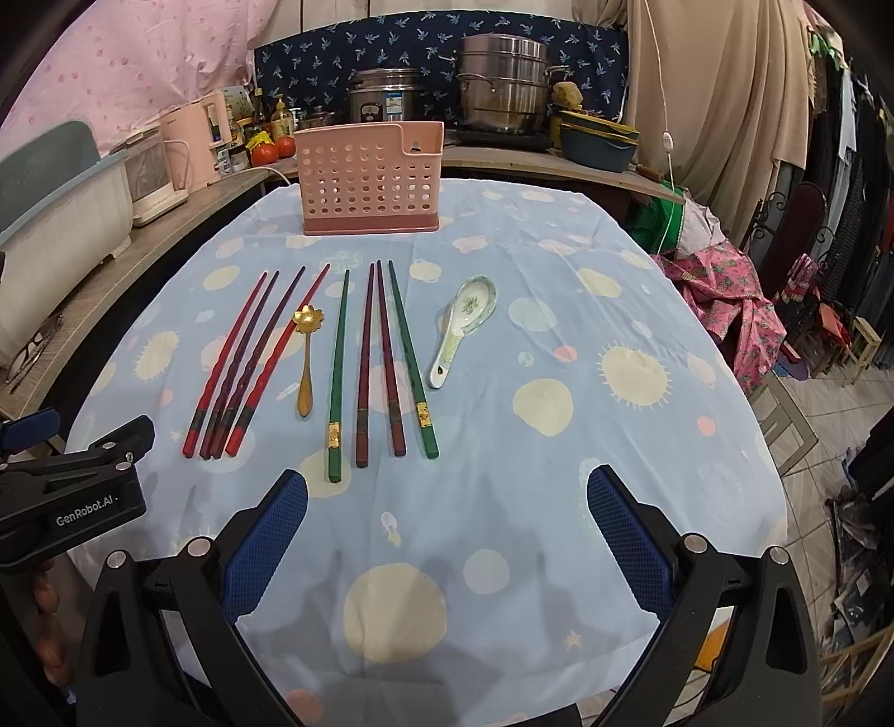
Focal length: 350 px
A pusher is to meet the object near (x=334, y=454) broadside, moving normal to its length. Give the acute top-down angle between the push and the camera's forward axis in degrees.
81 deg
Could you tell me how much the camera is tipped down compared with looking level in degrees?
45 deg
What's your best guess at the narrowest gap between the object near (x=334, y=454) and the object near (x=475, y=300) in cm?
6.3 cm
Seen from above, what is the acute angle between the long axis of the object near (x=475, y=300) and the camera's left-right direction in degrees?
66 deg
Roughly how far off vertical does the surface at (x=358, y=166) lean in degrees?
1 deg
